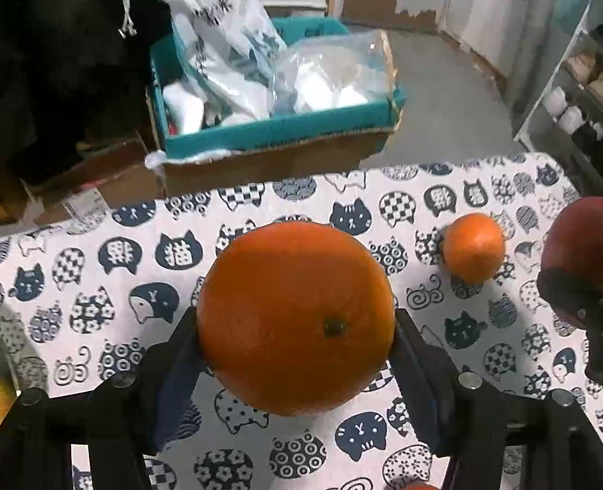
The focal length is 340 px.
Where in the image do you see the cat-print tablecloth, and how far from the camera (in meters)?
[242,459], 0.198 meters

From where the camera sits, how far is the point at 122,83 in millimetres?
432

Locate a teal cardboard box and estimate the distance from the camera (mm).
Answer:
[275,128], 402 mm

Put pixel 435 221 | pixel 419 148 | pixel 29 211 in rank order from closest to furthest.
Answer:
1. pixel 435 221
2. pixel 29 211
3. pixel 419 148

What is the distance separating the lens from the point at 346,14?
1329mm

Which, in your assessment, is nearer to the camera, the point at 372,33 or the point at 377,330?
the point at 377,330

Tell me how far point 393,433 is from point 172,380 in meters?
0.213

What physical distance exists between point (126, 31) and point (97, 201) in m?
0.347

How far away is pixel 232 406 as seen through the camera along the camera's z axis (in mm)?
219

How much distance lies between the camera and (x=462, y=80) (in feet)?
4.096

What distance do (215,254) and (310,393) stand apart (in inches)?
7.66

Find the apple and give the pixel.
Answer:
(596, 249)

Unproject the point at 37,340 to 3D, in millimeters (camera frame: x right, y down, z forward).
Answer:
(-214, 82, 207)

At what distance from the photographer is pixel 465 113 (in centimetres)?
110.3

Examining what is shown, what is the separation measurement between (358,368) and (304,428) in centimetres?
16.0

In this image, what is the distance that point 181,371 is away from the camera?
0.286 ft

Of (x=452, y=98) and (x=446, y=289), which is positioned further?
(x=452, y=98)

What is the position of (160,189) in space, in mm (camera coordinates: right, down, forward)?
(-281, -108, 626)

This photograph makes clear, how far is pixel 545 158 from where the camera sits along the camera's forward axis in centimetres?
38.2

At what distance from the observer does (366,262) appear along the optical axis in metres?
0.103
